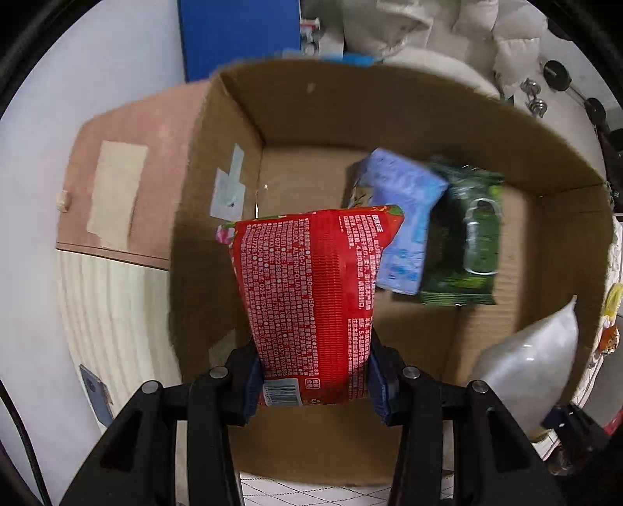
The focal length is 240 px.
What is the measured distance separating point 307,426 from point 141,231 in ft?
0.90

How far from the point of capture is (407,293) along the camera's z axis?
16.6 centimetres

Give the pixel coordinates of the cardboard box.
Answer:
(553,249)

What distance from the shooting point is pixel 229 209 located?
6.34 inches

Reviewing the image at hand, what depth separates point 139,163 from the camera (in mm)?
207

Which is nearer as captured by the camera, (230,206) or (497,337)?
(230,206)

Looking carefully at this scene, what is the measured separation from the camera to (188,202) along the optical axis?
0.12 m

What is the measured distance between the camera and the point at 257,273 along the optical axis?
0.273 ft

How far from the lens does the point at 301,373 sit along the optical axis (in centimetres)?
9.0

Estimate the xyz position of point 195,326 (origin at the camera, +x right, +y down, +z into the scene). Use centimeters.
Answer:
(-7.3, 3.9, 13.1)

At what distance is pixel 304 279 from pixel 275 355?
0.03m

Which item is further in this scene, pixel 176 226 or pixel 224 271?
pixel 224 271

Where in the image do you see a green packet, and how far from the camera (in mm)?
(467, 241), 143 mm

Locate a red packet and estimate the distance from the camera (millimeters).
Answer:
[315, 288], 83 millimeters

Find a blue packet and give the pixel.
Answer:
(405, 230)

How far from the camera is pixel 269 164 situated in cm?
19.2

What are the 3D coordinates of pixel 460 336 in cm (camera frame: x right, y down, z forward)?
(14.8, 7.4, 20.1)

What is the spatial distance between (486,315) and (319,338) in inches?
8.34

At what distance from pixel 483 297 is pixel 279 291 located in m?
0.16

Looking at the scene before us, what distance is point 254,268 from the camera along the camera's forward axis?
8.3 cm
